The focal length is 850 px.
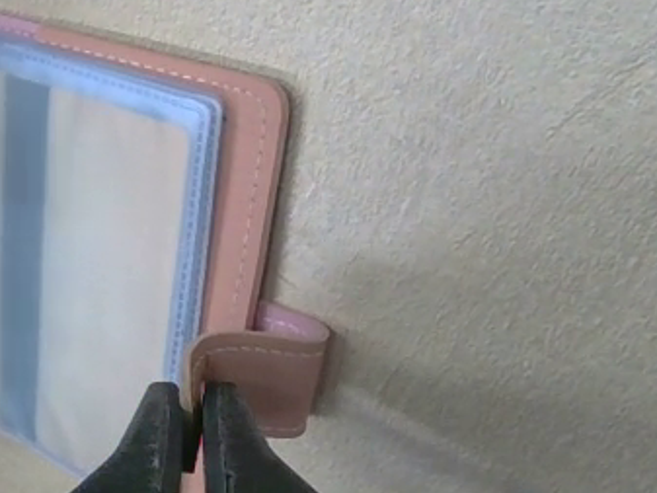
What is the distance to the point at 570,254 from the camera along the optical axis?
0.443 feet

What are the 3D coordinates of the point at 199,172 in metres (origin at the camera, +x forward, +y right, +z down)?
(0.155, -0.024, -0.014)

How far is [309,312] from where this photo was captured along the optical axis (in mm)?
159

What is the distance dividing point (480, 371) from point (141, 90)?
7.9 centimetres

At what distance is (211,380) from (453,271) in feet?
0.148

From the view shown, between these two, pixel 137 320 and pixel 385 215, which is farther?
pixel 137 320

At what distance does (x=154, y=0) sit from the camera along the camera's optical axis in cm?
15.6

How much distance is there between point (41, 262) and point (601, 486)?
0.394ft

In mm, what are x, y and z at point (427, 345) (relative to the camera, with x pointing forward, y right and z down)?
(150, 17, 17)

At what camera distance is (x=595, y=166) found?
13.0cm

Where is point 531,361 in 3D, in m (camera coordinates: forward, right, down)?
(0.142, 0.032, 0.019)

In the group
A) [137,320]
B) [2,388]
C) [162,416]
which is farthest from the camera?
[2,388]

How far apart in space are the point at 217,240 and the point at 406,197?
37 mm

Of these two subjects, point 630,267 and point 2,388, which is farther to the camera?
point 2,388

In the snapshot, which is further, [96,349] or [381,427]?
[96,349]

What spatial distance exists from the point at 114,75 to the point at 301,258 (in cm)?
5.0

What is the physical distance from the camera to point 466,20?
13.3cm

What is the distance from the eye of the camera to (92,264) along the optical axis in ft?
0.575

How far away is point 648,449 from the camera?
13.7 centimetres

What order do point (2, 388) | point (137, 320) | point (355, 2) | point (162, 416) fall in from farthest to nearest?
point (2, 388) > point (137, 320) > point (355, 2) > point (162, 416)

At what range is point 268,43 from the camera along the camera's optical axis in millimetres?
148

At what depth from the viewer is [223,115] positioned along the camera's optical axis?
6.02 inches
